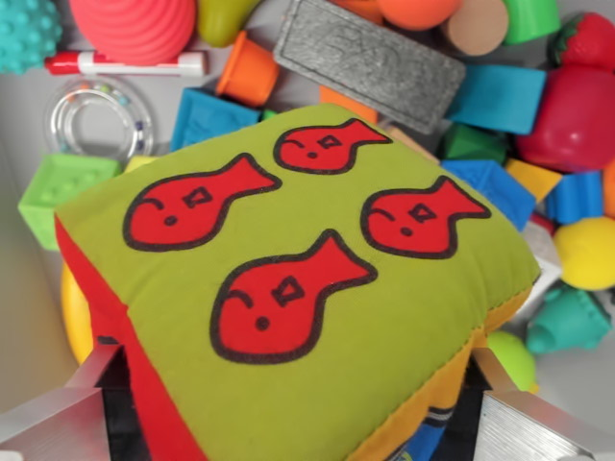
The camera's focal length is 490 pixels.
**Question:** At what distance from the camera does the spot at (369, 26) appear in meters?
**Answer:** In this image, the depth of the spot at (369, 26) is roughly 0.324 metres.

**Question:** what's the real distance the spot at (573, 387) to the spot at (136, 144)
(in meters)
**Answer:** Measured point to point, the spot at (573, 387) and the spot at (136, 144) are 0.450 metres apart.

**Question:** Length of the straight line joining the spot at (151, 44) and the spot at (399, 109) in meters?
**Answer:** The distance separating the spot at (151, 44) and the spot at (399, 109) is roughly 0.175 metres.

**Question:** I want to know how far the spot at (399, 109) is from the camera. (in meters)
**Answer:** The camera sees the spot at (399, 109) at a depth of 0.340 metres.

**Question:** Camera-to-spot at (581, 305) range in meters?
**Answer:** The scene depth at the spot at (581, 305) is 0.405 metres.

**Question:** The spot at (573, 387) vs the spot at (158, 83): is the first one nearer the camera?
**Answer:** no

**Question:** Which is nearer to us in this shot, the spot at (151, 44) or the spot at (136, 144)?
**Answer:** Comparing the spot at (151, 44) with the spot at (136, 144), the nearer to the camera is the spot at (151, 44).

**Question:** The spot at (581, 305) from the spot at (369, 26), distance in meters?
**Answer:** Going straight from the spot at (581, 305) to the spot at (369, 26) covers 0.282 metres.

